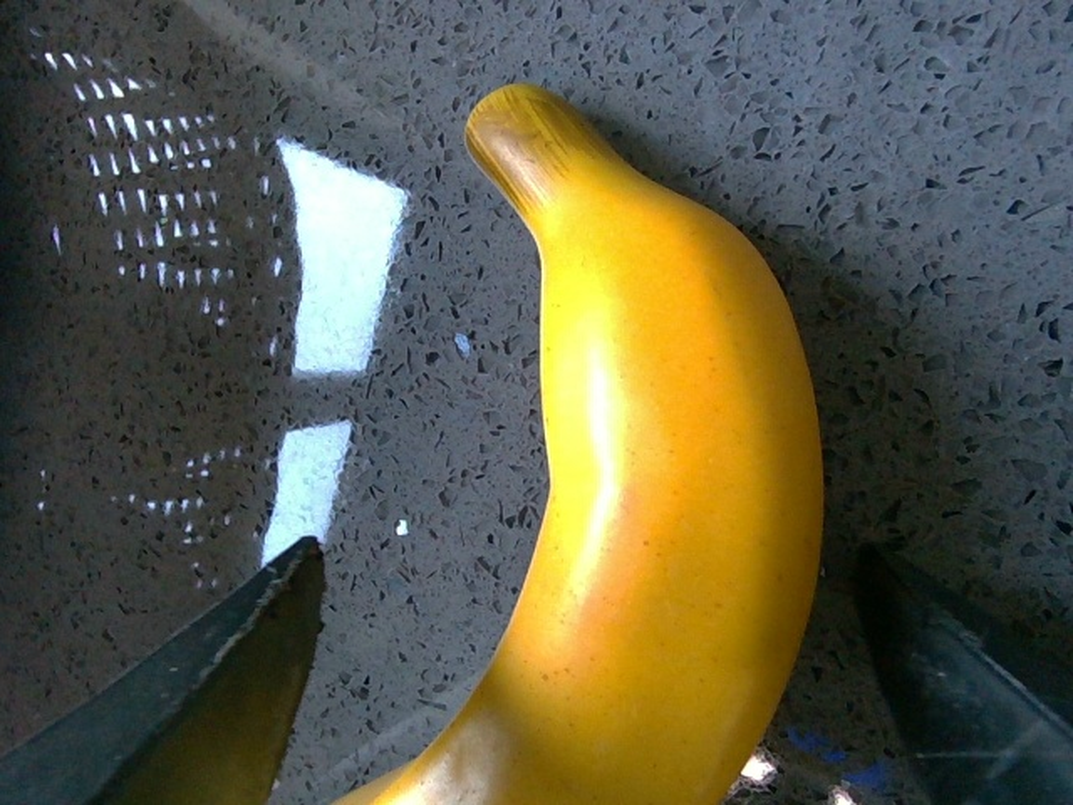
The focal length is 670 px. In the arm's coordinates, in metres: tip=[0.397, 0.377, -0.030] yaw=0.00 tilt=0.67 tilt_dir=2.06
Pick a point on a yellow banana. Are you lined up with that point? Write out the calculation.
Yellow banana: pixel (631, 686)
Going straight down, the gripper lands at: (589, 559)
Gap right in the picture ~ 0.011 m
Gap up in the picture ~ -0.010 m
Picture right, in the arm's axes = (cos(yaw), sin(yaw)) = (cos(0.00), sin(0.00)) = (1.000, 0.000)
Picture up, in the arm's axes = (-sin(yaw), cos(yaw)) = (0.000, 1.000)
Move = gap right * picture right + gap up * picture up = 0.011 * (1.000, 0.000) + (-0.010) * (0.000, 1.000) = (0.011, -0.010) m
Goal = tip + move = (0.397, 0.377) + (0.011, -0.010) = (0.408, 0.367) m
Length of the move = sqrt(0.011**2 + (-0.010)**2) = 0.015 m
Lined up (within 0.02 m)? 0.015 < 0.02, so yes
